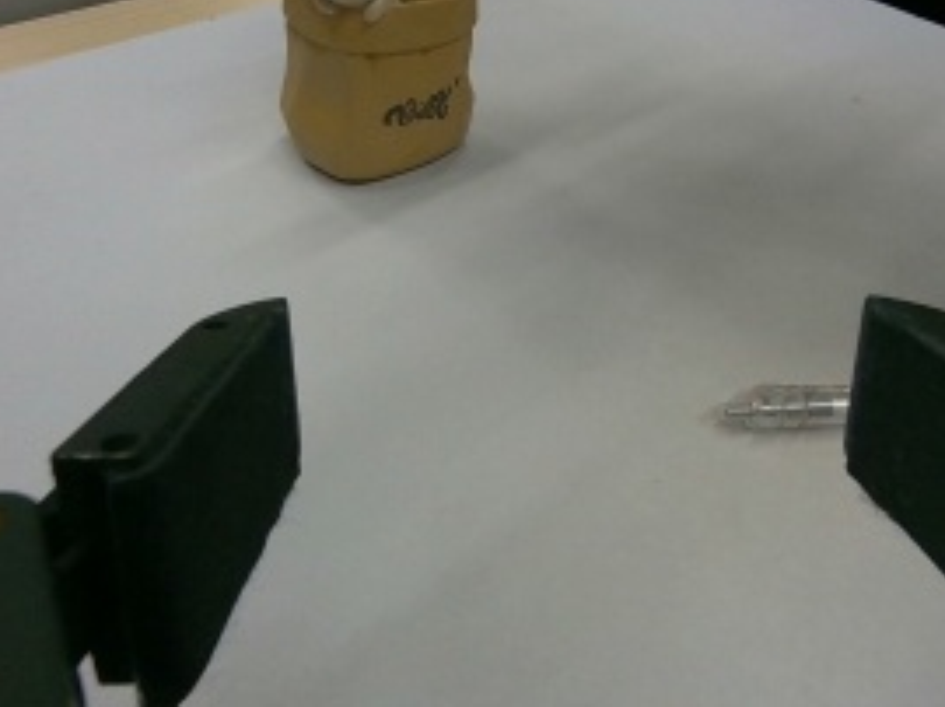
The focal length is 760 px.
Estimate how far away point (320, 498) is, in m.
0.22
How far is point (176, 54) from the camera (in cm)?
39.8
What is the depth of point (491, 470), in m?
0.23
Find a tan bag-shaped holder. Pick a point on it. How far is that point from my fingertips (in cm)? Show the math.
Where the fingertips would meet: pixel (578, 337), depth ≈ 11.4 cm
Tan bag-shaped holder: pixel (376, 89), depth ≈ 29.9 cm
Ahead = object depth − fingertip depth = 29.9 − 11.4 = 18.5 cm
Right of the fingertips ≈ -6.4 cm
Down from the fingertips ≈ -8.6 cm
Straight-line distance = √(ahead² + right² + down²) = √(18.5² + (-6.4)² + (-8.6)²) = 21.4 cm
